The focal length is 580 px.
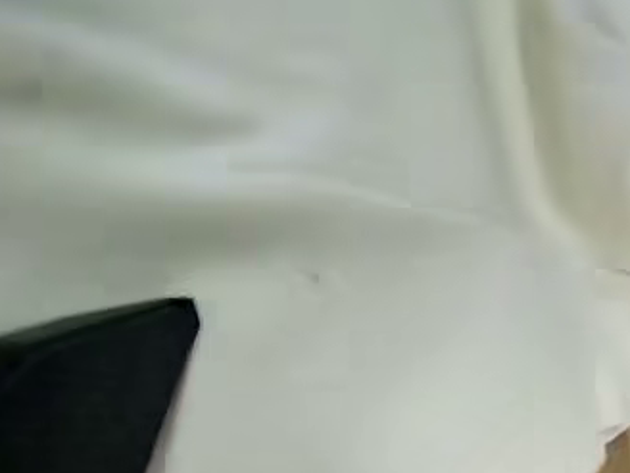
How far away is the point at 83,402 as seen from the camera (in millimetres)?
76

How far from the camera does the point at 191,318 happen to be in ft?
0.331

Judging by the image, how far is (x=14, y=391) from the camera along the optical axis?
6.6 centimetres

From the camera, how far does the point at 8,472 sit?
0.065 metres

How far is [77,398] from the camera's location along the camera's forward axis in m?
0.075
